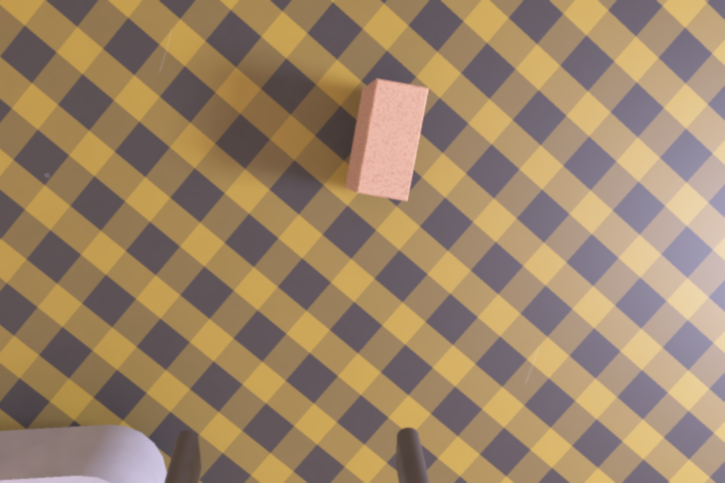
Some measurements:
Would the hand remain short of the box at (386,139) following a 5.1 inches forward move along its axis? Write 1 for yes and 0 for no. 1
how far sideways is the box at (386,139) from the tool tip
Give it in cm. Right 5 centimeters.
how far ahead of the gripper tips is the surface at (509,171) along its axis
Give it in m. 0.30 meters.
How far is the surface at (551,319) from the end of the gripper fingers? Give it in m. 0.34 meters.
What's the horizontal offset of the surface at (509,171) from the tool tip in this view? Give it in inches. Right 5 inches.
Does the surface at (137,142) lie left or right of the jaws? Left.
